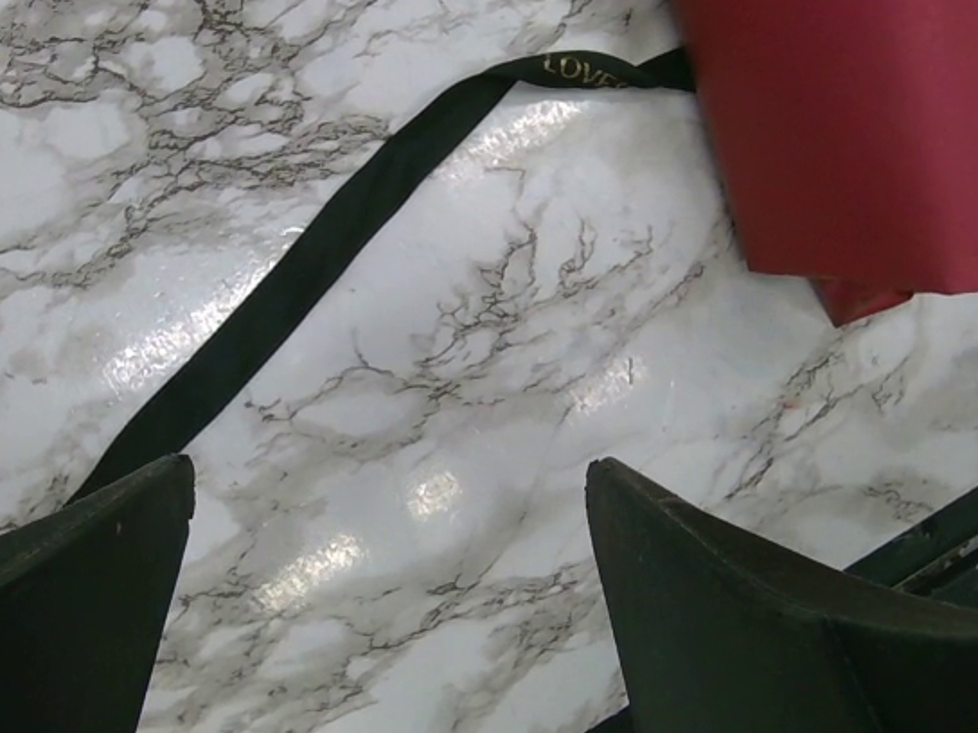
- If this photo were flipped vertically, which side would the cone be on, left or right?
- right
- On which side should I place a label so it stays clear of the cone, left or right?
- left
